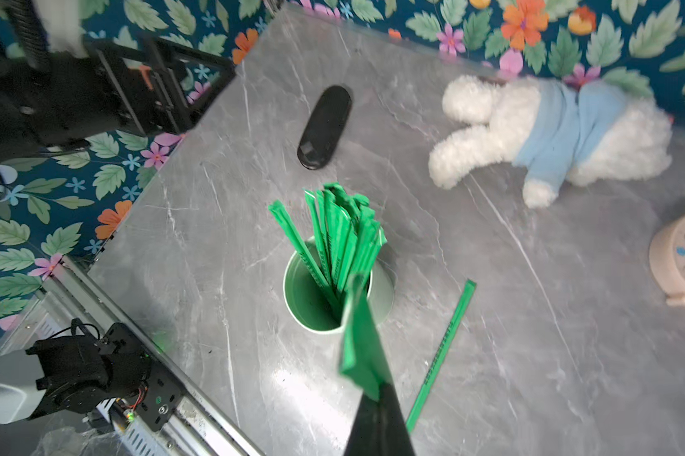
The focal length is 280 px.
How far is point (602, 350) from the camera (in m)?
0.367
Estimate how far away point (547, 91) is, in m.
0.359
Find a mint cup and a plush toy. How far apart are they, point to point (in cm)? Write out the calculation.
Mint cup: pixel (306, 303), depth ≈ 34.4 cm
Plush toy: pixel (587, 135), depth ≈ 33.9 cm
Offset across the image ≈ 39.0 cm
Depth offset = 34.4 − 33.9 = 0.5 cm
Distance = √(offset across the image² + depth offset²) = √(39.0² + 0.5²) = 39.0 cm
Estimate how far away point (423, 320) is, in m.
0.422
